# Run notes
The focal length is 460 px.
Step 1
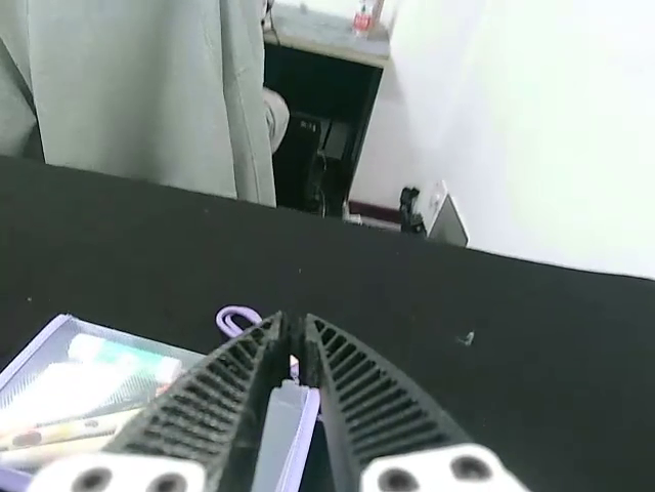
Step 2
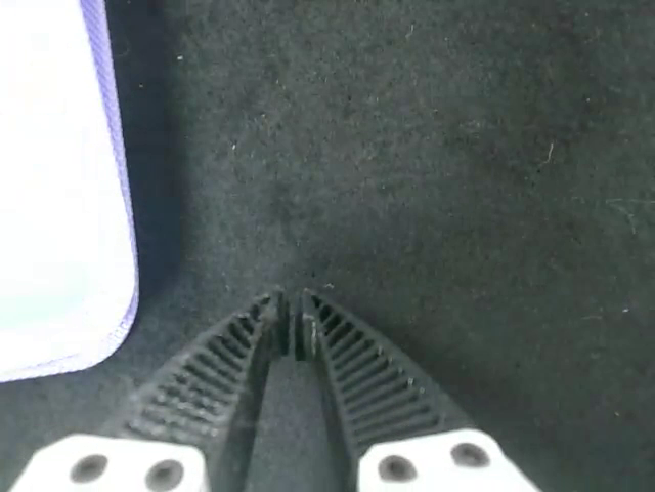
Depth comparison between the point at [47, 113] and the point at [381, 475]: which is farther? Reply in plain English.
The point at [47, 113] is the farther one.
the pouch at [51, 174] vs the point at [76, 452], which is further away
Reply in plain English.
The pouch at [51, 174] is deeper.
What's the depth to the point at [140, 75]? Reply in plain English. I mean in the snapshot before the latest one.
That's 64.4 centimeters.
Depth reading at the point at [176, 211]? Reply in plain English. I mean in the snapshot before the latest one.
Looks like 51.9 centimeters.
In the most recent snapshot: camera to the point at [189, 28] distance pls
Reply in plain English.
About 14.6 centimeters from the camera.
